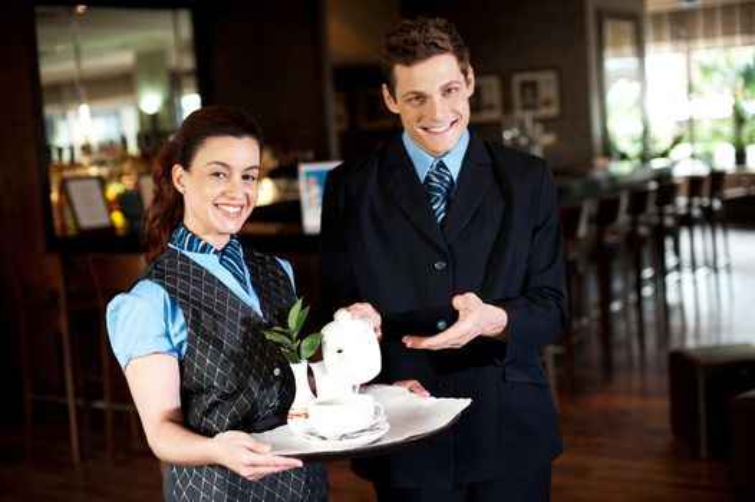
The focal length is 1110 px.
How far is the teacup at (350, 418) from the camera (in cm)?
173.9
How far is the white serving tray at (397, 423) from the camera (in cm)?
182.6
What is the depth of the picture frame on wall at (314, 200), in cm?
540.2
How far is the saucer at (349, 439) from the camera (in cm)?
172.0
